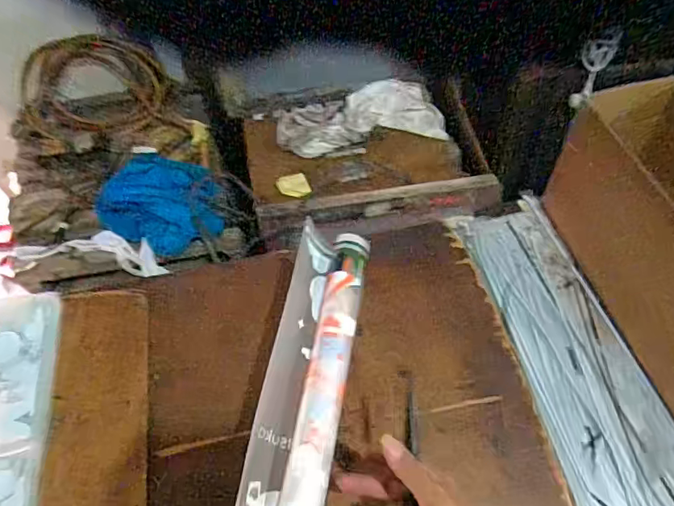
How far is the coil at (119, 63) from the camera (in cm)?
125.7
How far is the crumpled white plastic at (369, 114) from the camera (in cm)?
124.4
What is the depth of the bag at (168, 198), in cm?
111.9
